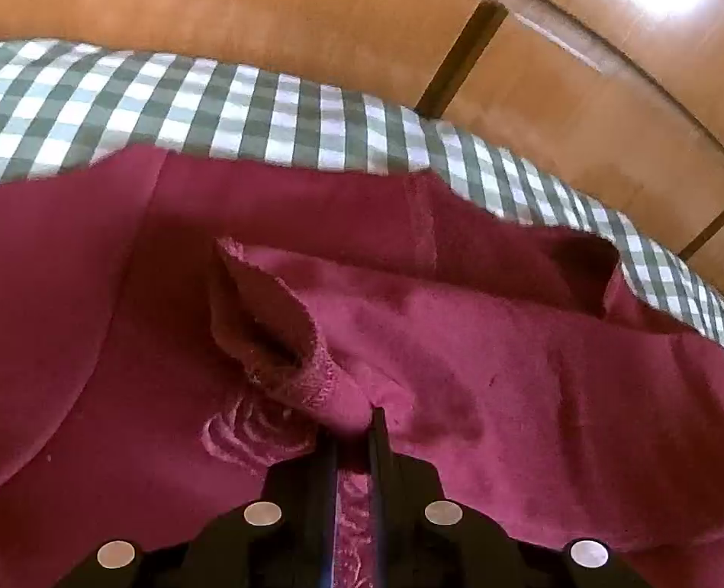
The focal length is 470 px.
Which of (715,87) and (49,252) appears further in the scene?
(715,87)

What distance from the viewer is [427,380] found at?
0.185m

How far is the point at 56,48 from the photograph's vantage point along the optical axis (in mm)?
229

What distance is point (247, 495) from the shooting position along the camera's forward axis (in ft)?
0.435

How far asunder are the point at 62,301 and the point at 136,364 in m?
0.038

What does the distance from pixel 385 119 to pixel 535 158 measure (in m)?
0.152

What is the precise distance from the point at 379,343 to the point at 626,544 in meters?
0.154

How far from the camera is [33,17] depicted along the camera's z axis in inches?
8.95

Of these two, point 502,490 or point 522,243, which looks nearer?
point 502,490

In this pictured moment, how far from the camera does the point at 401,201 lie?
23.4cm

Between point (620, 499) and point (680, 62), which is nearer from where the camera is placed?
point (620, 499)

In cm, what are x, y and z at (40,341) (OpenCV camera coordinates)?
(-11.0, 1.5, 13.3)

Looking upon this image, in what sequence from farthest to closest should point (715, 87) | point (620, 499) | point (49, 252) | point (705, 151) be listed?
point (705, 151) > point (715, 87) > point (620, 499) > point (49, 252)

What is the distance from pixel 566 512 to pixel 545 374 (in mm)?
65

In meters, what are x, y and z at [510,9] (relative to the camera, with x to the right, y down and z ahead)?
(0.104, -0.199, 0.273)

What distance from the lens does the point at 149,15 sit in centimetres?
25.1

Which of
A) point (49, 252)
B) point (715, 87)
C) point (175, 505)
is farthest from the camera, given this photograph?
point (715, 87)

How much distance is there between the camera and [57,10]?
22.9cm

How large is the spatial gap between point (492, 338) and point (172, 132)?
0.190 meters

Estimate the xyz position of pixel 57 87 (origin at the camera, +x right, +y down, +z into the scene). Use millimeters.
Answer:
(-172, -120, 208)

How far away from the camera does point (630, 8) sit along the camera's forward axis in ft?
0.858

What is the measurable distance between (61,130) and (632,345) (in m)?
0.340

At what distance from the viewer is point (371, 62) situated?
0.302 m
